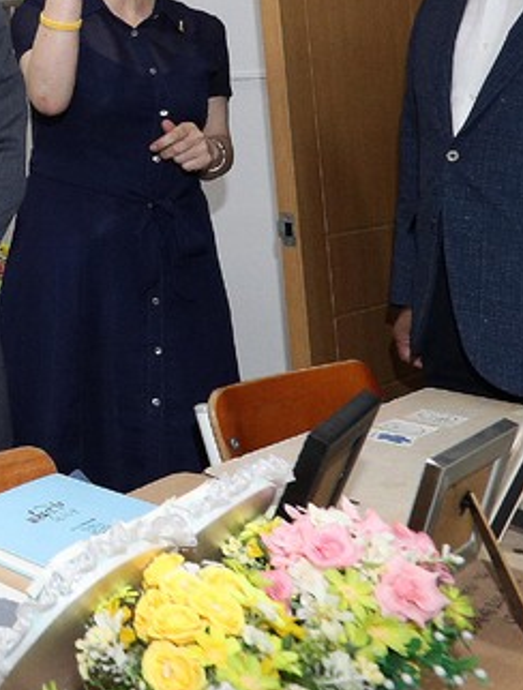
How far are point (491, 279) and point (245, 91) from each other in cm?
195

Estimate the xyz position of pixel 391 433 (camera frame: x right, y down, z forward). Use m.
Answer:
(0.22, 0.15, 1.62)

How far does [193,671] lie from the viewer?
62 cm

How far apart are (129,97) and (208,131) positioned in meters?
0.27

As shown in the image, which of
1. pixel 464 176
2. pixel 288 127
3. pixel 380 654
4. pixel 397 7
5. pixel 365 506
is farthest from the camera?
pixel 397 7

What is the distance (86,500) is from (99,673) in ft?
2.00

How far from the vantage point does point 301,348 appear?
8.43 ft

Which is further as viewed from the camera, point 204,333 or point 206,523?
point 204,333

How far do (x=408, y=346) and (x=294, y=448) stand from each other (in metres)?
0.62

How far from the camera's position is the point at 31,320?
6.50 ft

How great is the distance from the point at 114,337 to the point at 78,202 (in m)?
0.30

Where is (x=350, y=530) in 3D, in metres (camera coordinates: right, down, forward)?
(0.07, 0.14, 0.76)

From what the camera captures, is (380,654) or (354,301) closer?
(380,654)

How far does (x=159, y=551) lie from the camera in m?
0.72

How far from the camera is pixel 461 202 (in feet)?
5.87

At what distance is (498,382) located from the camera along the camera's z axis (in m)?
1.77

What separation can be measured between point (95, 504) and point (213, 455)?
484mm

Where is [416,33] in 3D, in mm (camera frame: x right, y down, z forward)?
(347, -693, 2006)

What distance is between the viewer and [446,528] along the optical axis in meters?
0.95

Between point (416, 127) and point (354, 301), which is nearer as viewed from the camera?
point (416, 127)

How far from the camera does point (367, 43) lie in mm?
2915

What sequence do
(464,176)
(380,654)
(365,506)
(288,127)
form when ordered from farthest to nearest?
(288,127) → (464,176) → (365,506) → (380,654)

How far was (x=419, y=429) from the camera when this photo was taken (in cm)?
164
